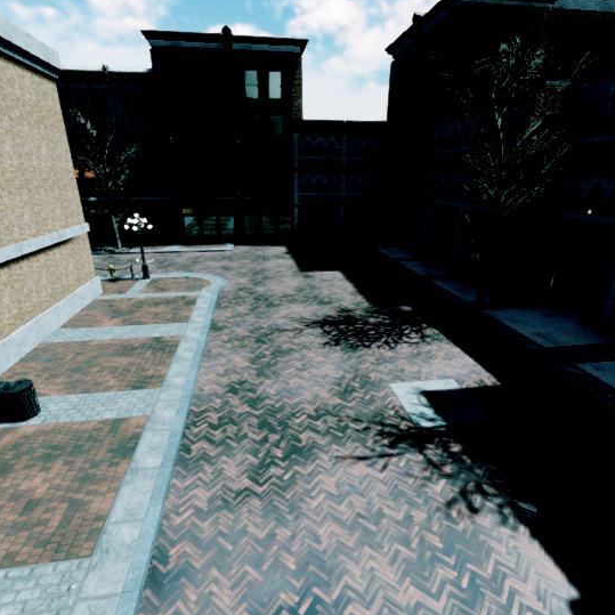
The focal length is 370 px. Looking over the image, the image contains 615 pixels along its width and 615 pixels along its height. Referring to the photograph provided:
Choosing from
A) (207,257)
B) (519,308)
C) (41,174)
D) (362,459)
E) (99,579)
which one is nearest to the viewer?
(99,579)

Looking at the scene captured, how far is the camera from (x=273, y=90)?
2891cm

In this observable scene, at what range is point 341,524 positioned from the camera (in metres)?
6.46

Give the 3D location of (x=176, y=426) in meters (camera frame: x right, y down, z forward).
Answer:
(-3.18, 2.89, 8.77)

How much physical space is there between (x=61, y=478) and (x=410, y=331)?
11926 mm

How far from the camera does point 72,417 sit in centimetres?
911

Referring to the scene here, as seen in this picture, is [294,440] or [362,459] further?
[294,440]

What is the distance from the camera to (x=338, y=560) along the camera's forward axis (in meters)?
5.83

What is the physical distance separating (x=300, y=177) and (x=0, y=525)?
28722 millimetres

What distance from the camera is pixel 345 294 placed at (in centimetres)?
1904

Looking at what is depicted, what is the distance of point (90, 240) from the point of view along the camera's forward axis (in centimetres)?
3351

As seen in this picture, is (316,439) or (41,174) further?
(41,174)

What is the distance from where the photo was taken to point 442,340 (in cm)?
1379

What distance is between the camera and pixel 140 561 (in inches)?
222

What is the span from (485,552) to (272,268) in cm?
2023

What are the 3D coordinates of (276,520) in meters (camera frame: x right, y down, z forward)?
(-0.56, 3.87, 6.52)

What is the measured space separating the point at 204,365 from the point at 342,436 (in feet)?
17.9

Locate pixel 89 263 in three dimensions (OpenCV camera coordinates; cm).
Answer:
(-1064, -215, 1787)

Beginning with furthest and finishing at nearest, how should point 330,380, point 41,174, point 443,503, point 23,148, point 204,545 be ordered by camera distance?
point 41,174 → point 23,148 → point 330,380 → point 443,503 → point 204,545

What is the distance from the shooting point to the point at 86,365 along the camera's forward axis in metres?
11.6

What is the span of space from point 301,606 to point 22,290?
1315 cm

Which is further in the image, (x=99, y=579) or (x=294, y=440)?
(x=294, y=440)

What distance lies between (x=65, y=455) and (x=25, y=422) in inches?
78.0
